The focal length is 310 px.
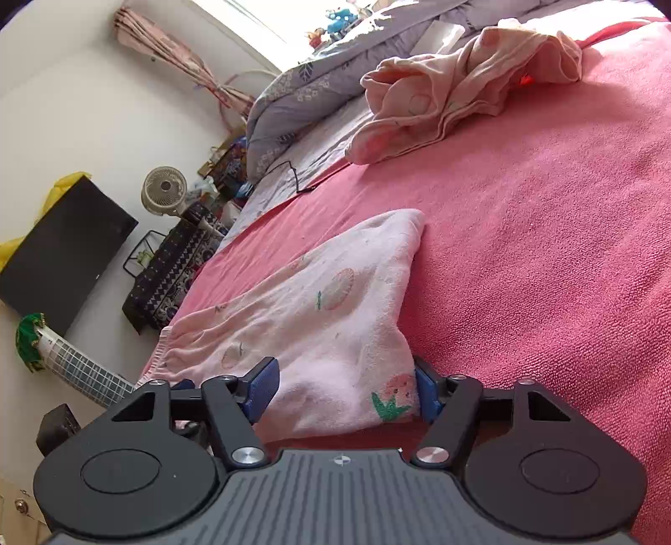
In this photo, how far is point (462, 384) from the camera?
0.293 ft

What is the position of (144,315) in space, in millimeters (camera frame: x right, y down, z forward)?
(-1015, 138, 1375)

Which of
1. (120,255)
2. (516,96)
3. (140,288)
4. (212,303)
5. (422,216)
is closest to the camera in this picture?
(422,216)

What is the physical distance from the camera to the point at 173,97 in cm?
212.9

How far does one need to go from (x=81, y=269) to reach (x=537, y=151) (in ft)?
6.103

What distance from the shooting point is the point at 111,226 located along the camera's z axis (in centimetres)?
143.4

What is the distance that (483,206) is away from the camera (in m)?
0.198

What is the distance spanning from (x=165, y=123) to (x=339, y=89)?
199.2 cm

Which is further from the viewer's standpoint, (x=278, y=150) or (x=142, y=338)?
(x=142, y=338)

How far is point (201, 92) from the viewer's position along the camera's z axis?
2.179 m

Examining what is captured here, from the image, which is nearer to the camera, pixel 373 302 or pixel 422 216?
pixel 373 302

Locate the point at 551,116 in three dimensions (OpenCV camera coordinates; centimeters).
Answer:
(18.8, -15.5, 20.5)

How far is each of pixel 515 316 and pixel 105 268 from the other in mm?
1859

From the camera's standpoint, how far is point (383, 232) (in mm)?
226

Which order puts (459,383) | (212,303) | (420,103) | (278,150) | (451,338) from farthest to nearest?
(278,150) > (212,303) > (420,103) > (451,338) > (459,383)

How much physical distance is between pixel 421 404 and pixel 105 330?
5.921 feet

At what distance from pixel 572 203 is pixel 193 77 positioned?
289.0cm

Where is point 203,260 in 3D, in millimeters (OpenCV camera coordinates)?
(-795, -159, 1658)

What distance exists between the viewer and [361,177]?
1.313 feet

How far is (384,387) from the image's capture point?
0.405 ft

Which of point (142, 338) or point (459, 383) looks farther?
point (142, 338)

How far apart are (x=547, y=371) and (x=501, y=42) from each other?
1.012 ft

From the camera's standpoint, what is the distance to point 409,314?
185 mm
